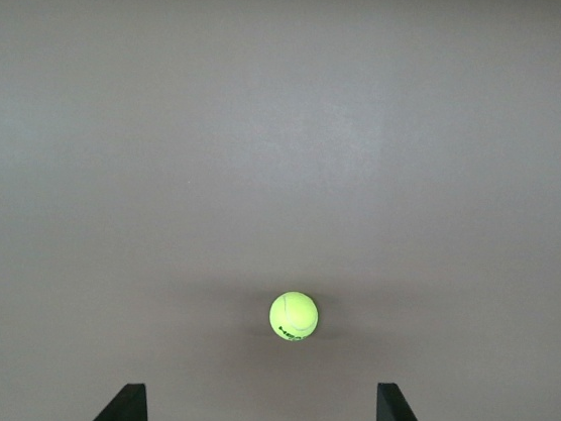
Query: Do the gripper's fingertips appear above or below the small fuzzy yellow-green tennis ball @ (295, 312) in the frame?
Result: below
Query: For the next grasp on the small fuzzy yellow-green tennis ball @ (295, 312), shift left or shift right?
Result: right
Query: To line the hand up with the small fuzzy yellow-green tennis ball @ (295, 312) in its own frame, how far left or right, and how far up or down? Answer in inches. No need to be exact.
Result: 1 right; 2 down
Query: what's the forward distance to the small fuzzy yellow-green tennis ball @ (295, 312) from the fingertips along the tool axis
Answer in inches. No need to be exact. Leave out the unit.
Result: 13
